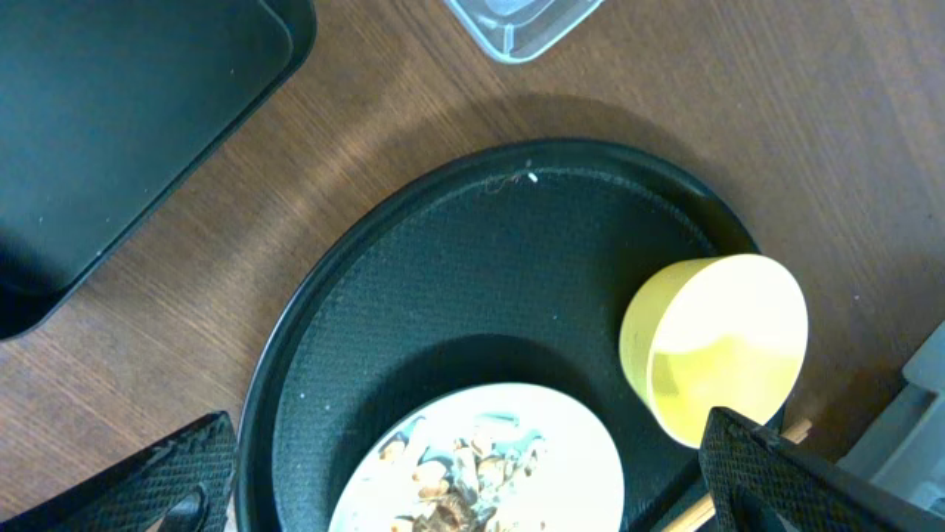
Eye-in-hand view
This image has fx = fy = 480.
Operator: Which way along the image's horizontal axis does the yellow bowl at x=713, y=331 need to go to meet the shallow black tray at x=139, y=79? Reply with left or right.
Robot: Left
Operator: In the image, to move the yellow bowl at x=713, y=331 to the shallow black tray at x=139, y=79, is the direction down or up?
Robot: Up
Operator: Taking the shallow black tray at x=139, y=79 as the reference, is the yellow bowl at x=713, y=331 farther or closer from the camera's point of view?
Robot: Farther
